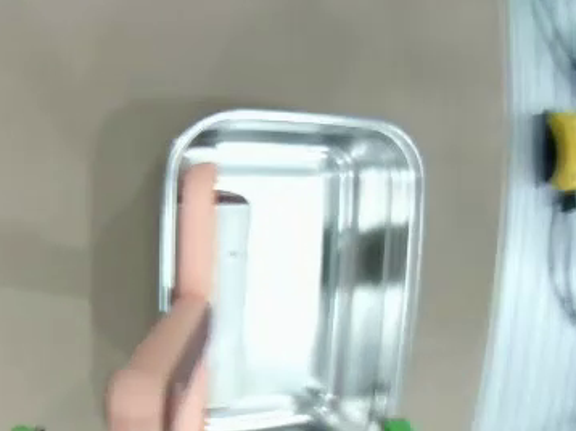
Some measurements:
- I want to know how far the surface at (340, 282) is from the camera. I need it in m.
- 0.337 metres
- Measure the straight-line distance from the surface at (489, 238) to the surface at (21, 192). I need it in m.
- 0.297 metres
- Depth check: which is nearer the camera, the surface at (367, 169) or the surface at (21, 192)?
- The surface at (21, 192)
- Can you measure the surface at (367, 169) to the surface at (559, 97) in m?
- 0.403 metres
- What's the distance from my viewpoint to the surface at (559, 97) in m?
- 0.604 metres
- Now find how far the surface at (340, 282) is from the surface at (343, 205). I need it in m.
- 0.045 metres
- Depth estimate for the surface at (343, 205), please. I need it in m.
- 0.334 metres
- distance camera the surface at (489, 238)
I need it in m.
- 0.389 metres
